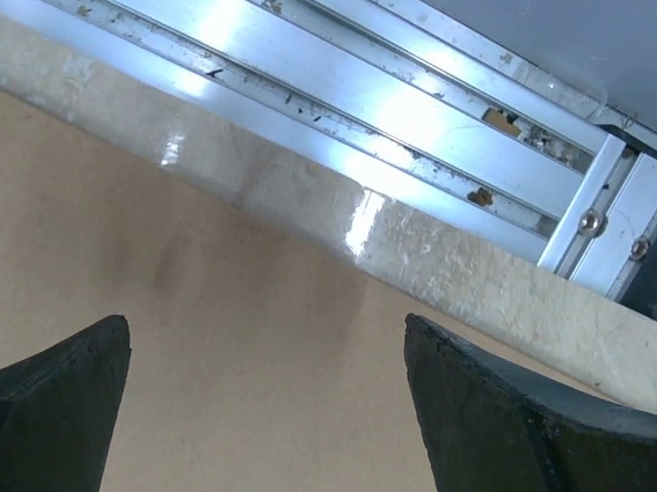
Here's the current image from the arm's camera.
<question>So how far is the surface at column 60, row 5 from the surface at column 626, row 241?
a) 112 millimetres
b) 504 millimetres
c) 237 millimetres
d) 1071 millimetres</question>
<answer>c</answer>
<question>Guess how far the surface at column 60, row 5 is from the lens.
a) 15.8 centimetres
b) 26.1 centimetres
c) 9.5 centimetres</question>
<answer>a</answer>
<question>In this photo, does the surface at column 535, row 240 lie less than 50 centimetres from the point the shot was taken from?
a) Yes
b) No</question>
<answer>a</answer>
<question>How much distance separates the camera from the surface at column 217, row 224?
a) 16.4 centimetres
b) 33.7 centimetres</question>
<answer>a</answer>
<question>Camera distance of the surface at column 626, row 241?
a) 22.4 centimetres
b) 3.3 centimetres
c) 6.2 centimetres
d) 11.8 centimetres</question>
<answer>a</answer>
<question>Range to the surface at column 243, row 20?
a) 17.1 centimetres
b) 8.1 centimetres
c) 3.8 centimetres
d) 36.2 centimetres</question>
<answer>a</answer>
